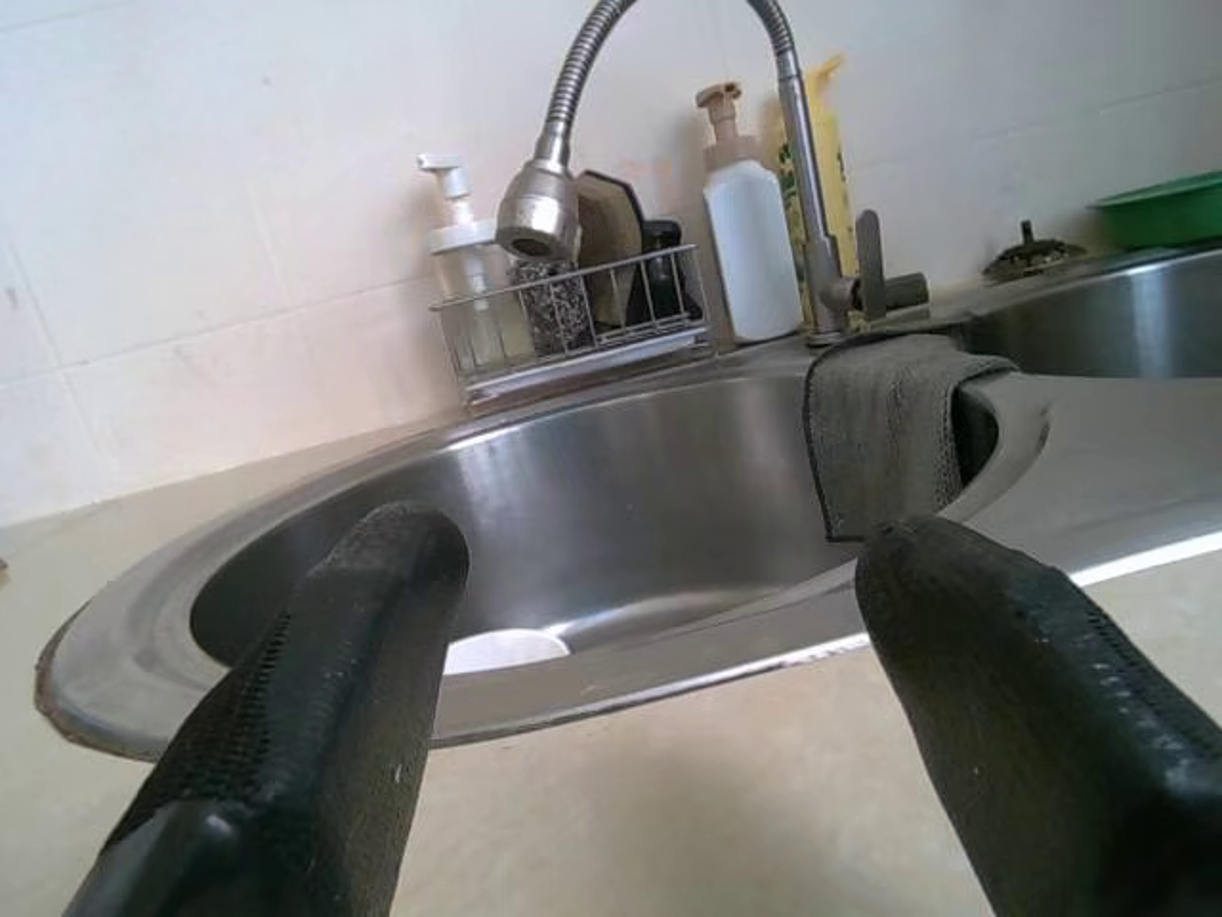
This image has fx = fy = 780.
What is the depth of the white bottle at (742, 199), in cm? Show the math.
Real size ~ 18.6 cm
Edge pixels: (719, 85), (772, 338)
Size in the image = sqrt((772 - 719)**2 + (338 - 85)**2) = 258 px
Distance = focal length * real size / size in the image = 780 * 18.6 / 258 = 56.2 cm
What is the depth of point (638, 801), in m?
0.123
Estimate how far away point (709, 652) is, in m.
0.159
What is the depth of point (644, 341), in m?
0.570
